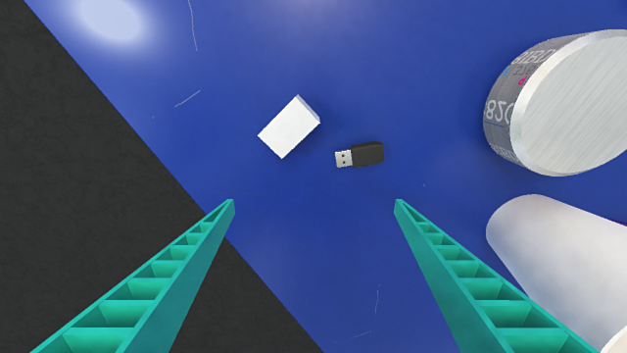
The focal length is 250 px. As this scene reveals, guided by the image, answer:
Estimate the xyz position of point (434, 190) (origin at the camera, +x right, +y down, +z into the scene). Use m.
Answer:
(0.099, 0.012, 0.204)

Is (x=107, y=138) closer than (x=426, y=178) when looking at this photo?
No

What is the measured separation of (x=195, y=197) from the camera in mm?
209

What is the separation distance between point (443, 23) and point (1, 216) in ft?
4.91

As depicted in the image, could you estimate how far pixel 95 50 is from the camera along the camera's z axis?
16.8 centimetres

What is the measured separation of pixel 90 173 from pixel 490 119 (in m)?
1.13

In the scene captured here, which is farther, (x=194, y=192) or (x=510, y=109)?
(x=194, y=192)

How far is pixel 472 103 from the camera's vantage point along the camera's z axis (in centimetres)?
17.8

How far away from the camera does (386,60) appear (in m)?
0.17

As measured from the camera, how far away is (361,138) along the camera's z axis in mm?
188

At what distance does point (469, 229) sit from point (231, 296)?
1.10 m

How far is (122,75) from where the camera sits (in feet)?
0.57

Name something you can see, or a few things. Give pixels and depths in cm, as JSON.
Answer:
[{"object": "block", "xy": [289, 126], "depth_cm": 16.3}, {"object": "can", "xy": [561, 104], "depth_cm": 14.4}, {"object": "USB stick", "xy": [361, 155], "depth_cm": 18.3}, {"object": "cup", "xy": [567, 265], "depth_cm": 14.4}]

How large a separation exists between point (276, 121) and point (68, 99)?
3.200ft

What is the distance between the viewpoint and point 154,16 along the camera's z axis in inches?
6.28

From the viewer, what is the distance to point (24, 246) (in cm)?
98.7

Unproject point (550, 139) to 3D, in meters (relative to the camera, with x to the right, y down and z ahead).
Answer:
(0.144, -0.022, 0.152)
